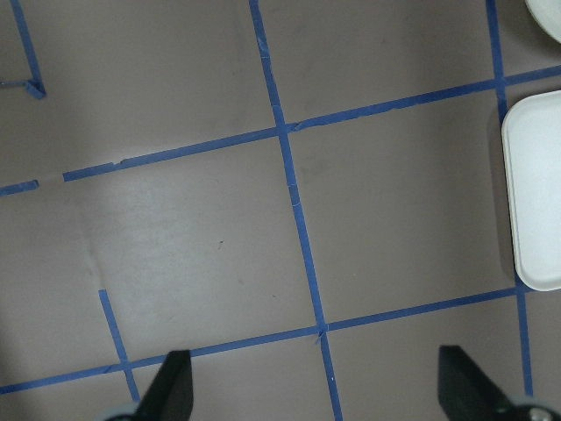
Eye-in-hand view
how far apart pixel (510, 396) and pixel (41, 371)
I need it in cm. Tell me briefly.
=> The segment joining pixel (510, 396) and pixel (41, 371) has a length of 58.4cm.
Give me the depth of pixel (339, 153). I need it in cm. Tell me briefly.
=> From the viewpoint of this photo, pixel (339, 153) is 44.7cm away.
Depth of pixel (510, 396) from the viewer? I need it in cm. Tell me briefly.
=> The distance from the camera to pixel (510, 396) is 50.5cm.
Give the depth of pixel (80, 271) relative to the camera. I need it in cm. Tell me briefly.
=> Seen from the camera, pixel (80, 271) lies at a depth of 47.5cm.
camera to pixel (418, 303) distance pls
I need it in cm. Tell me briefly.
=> Seen from the camera, pixel (418, 303) lies at a depth of 48.1cm.
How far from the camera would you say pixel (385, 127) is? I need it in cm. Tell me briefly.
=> From the lens, pixel (385, 127) is about 44.1cm away.
